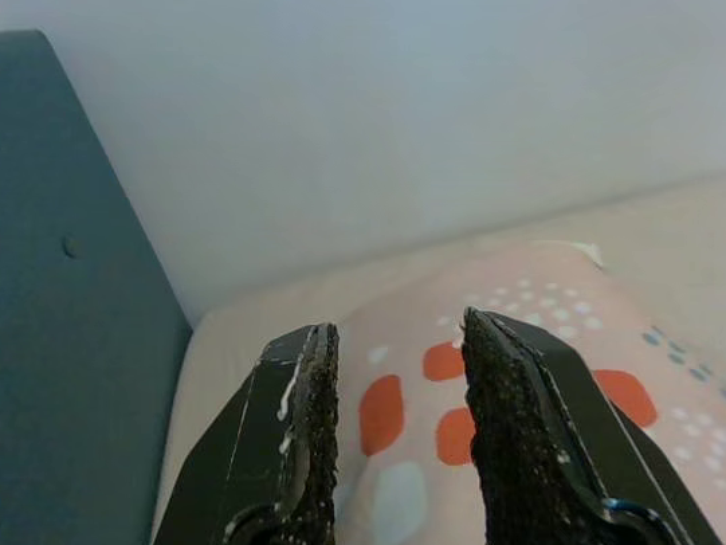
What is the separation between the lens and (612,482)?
0.06 m

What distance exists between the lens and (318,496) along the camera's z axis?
7.4cm

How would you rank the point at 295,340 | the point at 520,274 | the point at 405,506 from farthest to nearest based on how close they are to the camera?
1. the point at 520,274
2. the point at 405,506
3. the point at 295,340

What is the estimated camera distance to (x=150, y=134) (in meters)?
0.77

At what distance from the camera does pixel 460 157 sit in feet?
2.78

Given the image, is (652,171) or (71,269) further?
(652,171)

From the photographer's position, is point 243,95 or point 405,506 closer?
point 405,506

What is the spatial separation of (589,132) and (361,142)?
1.173 feet

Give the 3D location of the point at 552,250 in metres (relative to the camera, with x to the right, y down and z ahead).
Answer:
(0.208, -0.024, 0.612)

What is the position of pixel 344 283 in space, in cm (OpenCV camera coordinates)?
(-3.1, 1.9, 87.3)

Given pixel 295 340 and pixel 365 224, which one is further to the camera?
pixel 365 224

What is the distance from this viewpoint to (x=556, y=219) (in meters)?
0.91

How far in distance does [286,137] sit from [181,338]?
341 mm

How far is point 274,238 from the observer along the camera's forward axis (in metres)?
0.86

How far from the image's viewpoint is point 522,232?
0.90m

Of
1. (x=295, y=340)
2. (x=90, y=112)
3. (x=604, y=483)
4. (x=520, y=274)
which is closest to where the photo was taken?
(x=604, y=483)

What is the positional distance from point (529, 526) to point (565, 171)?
0.89 metres

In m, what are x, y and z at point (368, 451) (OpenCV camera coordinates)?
(0.003, 0.131, 0.399)

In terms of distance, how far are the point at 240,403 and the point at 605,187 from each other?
946 mm

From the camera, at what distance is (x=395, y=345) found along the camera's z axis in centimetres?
48.1

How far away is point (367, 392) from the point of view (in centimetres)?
44.9

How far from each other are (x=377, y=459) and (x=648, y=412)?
7.18 inches

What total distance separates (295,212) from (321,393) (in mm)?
775
